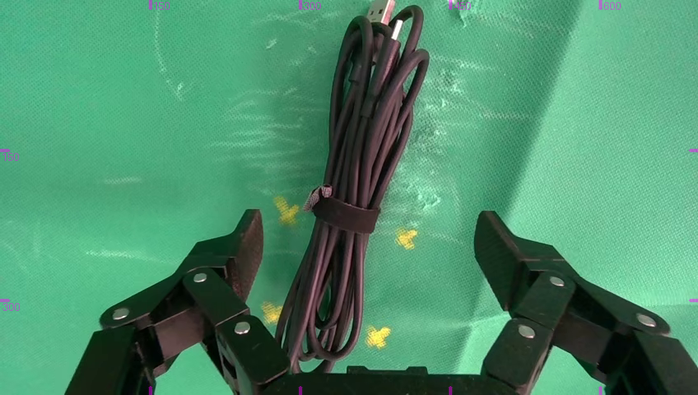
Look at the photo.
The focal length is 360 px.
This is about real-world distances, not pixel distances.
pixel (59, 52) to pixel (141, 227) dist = 90mm
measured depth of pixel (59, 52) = 165mm
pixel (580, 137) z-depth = 173mm
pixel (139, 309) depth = 96mm
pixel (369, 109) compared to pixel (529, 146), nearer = pixel (369, 109)
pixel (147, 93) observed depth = 170mm
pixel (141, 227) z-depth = 190mm
